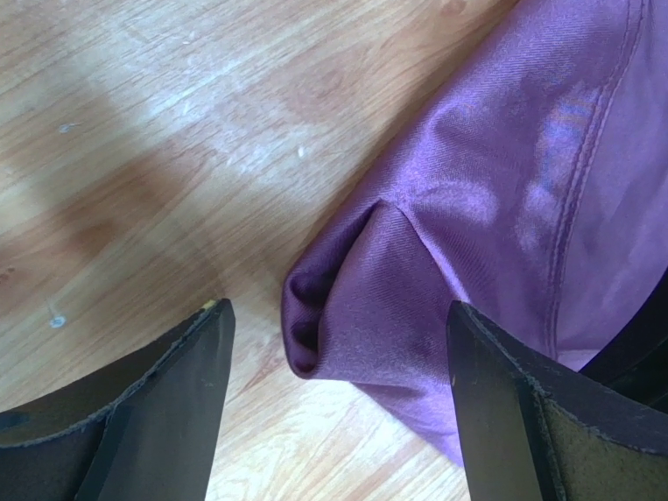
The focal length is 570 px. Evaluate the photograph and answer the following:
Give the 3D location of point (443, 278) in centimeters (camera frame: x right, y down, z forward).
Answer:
(3.6, 0.9, 18.4)

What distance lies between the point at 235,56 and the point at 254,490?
0.131 metres

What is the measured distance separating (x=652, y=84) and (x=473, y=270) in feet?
0.343

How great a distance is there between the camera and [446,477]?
23.5 cm

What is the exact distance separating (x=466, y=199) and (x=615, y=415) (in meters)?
0.113

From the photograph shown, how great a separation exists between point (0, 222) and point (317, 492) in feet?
0.443

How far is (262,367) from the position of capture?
167 millimetres

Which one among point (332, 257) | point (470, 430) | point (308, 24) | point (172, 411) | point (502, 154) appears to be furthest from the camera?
point (502, 154)

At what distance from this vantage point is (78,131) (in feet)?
0.398

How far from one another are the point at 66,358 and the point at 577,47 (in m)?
0.177

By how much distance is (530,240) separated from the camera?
0.209 m

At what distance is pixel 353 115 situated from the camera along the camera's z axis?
6.10 inches

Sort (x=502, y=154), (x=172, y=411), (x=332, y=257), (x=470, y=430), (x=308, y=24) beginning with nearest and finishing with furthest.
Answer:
(x=172, y=411) → (x=470, y=430) → (x=308, y=24) → (x=332, y=257) → (x=502, y=154)

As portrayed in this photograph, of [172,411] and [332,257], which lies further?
[332,257]

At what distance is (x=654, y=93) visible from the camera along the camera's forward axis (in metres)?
0.217

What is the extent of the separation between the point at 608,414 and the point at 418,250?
10.2cm

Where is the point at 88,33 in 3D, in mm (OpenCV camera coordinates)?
(-50, -45, 116)

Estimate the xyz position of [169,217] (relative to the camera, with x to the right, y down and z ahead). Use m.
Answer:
(-0.040, -0.008, 0.138)

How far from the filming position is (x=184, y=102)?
131 millimetres

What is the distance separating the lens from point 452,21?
0.162 meters

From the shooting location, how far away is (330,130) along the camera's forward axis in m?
0.153

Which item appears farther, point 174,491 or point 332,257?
point 332,257
